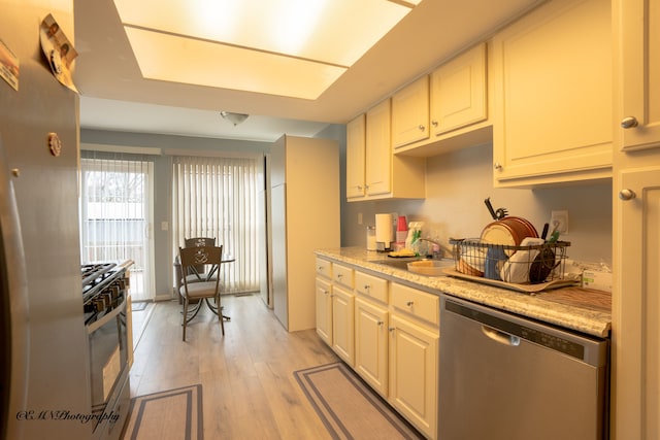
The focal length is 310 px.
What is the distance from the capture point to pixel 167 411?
1.97 metres

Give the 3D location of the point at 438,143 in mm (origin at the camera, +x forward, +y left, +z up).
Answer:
(2047, -717, 503)

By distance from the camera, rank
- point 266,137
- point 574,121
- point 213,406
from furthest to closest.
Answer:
point 266,137
point 213,406
point 574,121

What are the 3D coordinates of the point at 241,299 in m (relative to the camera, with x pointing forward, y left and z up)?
(4.65, 1.32, -1.19)

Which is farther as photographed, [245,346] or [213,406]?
[245,346]

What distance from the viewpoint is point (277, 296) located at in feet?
12.0

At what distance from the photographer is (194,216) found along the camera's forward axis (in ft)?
15.5

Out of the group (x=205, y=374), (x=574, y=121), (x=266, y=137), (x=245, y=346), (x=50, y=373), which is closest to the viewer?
(x=50, y=373)

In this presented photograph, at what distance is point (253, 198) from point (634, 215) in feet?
15.3

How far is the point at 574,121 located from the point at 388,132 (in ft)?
4.52

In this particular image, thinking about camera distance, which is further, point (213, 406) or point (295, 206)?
point (295, 206)

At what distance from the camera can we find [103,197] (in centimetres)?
429

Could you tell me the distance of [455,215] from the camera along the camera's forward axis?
2.21m

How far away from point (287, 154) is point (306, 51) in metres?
1.28

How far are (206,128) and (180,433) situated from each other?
3.66m

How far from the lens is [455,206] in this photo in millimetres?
2213

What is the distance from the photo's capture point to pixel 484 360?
1217 millimetres

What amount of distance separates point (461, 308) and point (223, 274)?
13.8ft

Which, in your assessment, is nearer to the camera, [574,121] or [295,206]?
[574,121]

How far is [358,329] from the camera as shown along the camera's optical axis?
7.23 feet

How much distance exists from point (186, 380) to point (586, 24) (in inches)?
121

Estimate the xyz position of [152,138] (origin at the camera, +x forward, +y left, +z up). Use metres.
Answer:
(4.52, 2.59, 1.19)

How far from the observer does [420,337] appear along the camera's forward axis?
1.60 m
